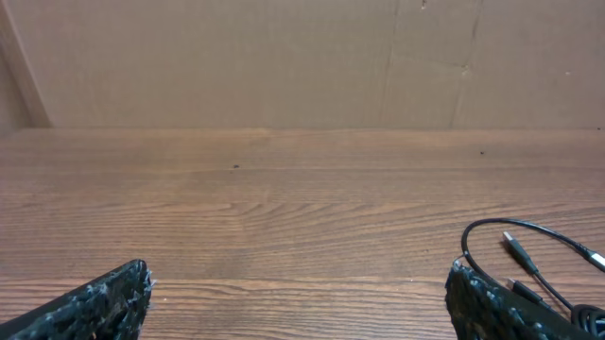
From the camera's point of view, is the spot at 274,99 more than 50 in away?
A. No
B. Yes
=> A
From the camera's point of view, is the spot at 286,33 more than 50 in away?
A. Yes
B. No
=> B
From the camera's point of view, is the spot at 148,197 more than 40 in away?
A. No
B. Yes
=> A
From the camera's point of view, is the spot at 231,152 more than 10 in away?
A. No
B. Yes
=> B
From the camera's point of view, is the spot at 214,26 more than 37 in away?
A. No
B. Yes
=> A
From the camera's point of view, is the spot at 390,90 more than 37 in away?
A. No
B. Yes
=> A
